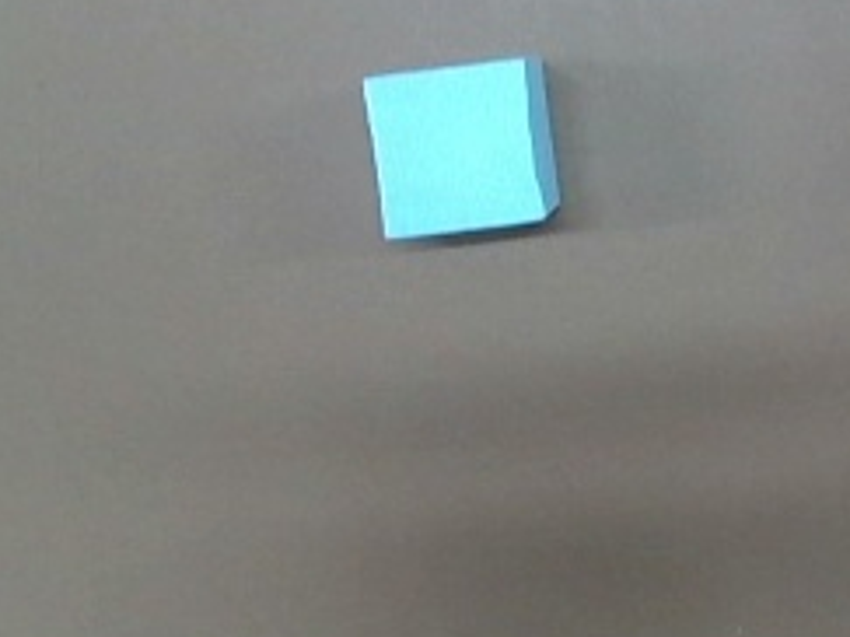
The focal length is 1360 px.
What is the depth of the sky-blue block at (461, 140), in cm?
50.2
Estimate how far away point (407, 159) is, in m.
0.50
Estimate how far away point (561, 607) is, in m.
0.56
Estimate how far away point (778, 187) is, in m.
0.54
